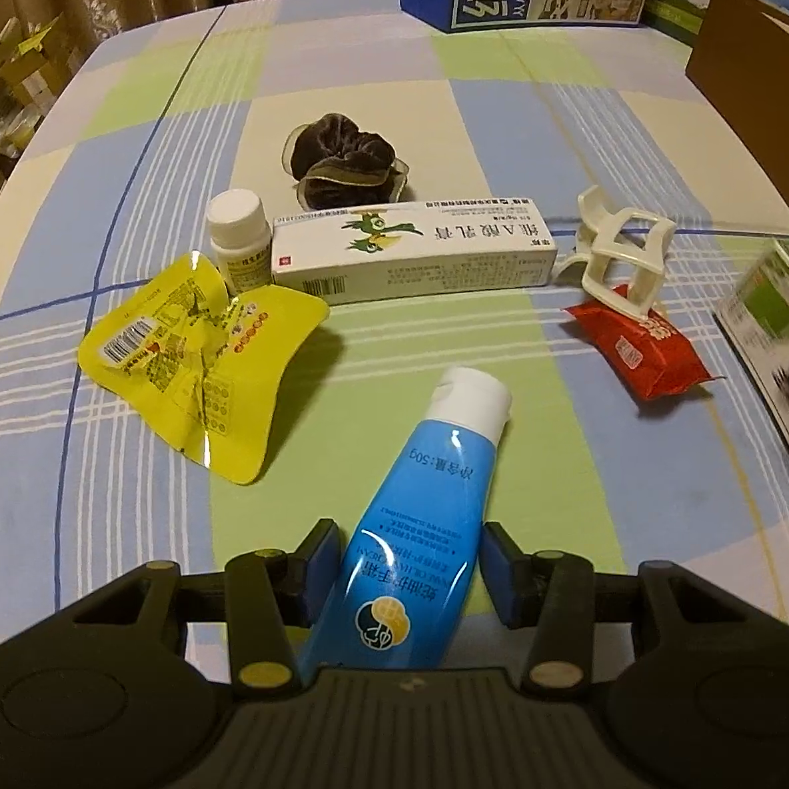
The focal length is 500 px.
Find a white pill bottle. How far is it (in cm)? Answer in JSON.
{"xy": [238, 239], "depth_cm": 19.1}
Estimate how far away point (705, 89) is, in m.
0.343
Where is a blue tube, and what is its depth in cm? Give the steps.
Location: (430, 515)
Edges: (364, 512), (477, 560)
Size in the image = sqrt((477 - 364)^2 + (560 - 512)^2) = 123 px
Actual size: about 3.7 cm
Distance = focal length * actual size / size in the image = 500 * 3.7 / 123 = 15.0 cm
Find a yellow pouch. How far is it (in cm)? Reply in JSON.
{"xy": [190, 356], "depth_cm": 18.1}
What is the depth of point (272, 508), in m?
0.176
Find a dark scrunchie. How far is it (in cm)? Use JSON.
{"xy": [344, 163], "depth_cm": 21.0}
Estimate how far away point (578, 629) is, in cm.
7.2
